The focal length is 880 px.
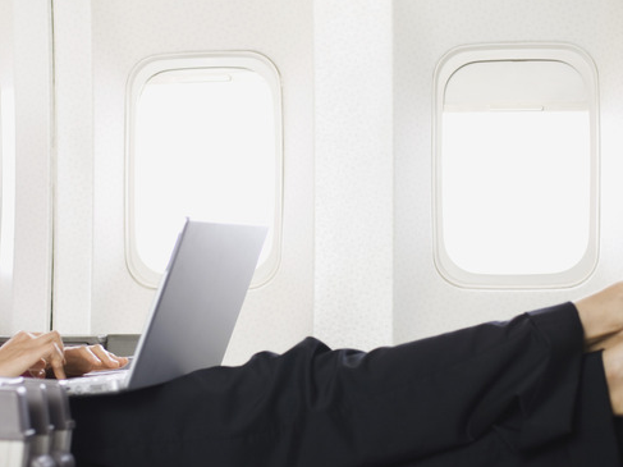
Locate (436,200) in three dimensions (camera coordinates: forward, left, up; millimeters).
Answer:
(3320, -463, 123)

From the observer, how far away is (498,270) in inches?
133

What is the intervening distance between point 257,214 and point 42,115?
3.03 feet

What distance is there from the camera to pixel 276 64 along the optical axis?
341 cm

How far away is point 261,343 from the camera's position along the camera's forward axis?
3.45m

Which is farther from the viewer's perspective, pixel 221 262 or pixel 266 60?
pixel 266 60

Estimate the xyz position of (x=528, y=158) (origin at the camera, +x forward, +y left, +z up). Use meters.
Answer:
(3.41, -0.82, 0.28)

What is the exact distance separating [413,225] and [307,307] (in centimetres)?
51

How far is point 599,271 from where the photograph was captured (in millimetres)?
3294

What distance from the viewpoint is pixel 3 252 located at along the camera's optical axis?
11.4 ft

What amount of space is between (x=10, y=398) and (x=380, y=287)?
2.10 metres

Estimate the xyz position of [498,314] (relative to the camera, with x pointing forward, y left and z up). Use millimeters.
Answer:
(3311, -686, -298)

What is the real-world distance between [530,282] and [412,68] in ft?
2.95

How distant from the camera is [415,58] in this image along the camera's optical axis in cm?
329

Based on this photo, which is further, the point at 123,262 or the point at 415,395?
the point at 123,262

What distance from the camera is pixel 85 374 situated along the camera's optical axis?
6.76 feet

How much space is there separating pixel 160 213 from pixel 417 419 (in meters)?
2.12

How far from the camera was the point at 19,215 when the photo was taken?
3.39m

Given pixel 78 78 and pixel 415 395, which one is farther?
pixel 78 78

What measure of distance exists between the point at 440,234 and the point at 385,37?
747mm

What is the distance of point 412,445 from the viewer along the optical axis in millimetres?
1629
